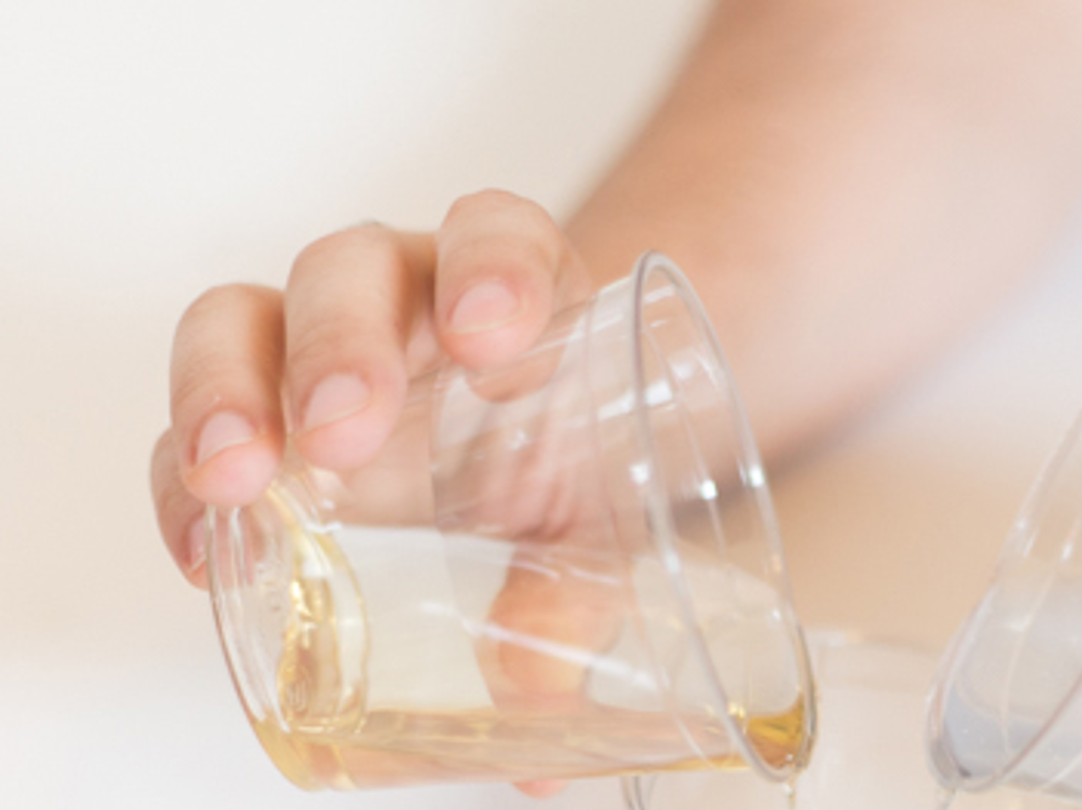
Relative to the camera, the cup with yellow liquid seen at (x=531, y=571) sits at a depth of 46.8 cm.
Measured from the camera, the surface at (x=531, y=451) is 47.4 cm away.
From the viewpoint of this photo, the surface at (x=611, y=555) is 46.3 cm away.
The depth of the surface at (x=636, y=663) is 46.3 cm.
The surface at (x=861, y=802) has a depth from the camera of 58.8 cm.
